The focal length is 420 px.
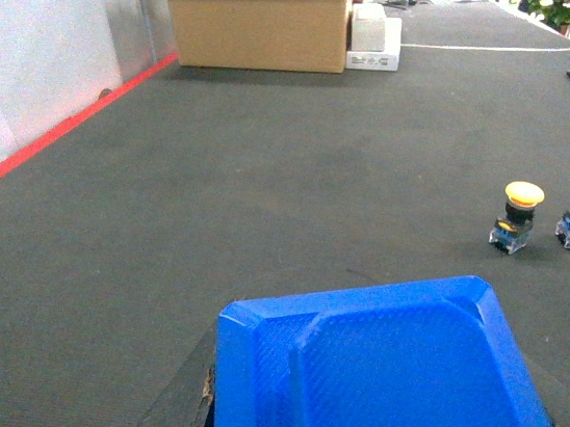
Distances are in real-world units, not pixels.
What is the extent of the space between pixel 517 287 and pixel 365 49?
85.4 cm

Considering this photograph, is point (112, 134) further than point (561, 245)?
Yes

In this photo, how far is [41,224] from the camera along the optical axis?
57.3 cm

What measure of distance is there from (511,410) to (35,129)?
94.2 cm

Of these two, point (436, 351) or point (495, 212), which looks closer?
point (436, 351)

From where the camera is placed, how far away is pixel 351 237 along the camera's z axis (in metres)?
0.517

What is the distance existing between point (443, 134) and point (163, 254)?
1.823ft

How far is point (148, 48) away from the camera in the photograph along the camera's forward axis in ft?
3.883

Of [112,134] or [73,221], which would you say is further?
[112,134]

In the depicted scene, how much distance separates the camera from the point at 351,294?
0.070m

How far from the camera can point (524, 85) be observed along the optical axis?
3.310 feet

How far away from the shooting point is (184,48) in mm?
1139

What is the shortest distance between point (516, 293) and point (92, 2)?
102.3 centimetres

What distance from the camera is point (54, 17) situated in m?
0.857

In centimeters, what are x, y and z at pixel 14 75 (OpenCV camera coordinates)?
(-48.2, -24.7, 77.4)

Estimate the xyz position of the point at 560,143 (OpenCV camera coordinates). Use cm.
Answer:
(50.0, -12.7, 73.5)

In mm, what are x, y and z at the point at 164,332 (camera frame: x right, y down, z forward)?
(-115, 116, 408)

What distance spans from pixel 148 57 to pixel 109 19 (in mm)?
173

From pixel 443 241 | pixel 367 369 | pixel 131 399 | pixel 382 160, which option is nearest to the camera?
pixel 367 369

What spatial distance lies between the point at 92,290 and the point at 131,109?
57.2 cm

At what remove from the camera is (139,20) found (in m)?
1.138

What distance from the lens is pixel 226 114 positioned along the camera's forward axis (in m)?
0.884

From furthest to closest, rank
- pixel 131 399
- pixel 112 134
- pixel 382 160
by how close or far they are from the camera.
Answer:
1. pixel 112 134
2. pixel 382 160
3. pixel 131 399
